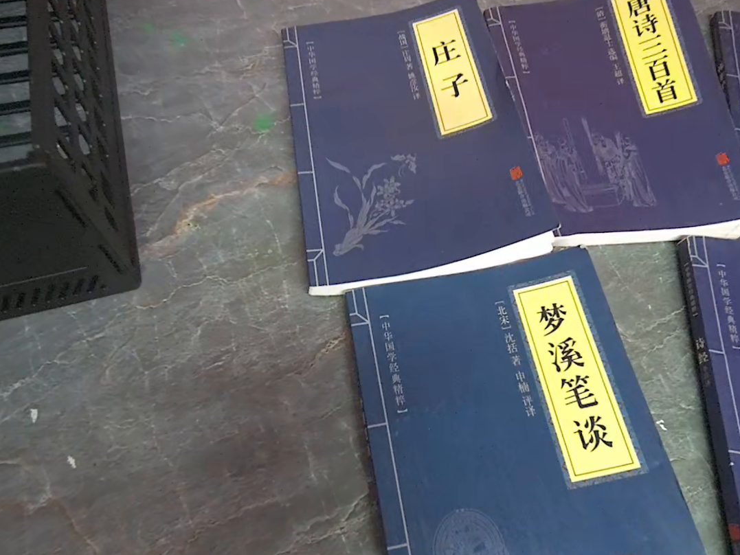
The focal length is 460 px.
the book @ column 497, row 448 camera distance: 0.209 m
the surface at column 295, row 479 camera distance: 0.207 m
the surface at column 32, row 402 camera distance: 0.215 m
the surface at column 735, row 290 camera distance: 0.256 m
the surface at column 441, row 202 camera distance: 0.258 m
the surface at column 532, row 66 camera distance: 0.324 m
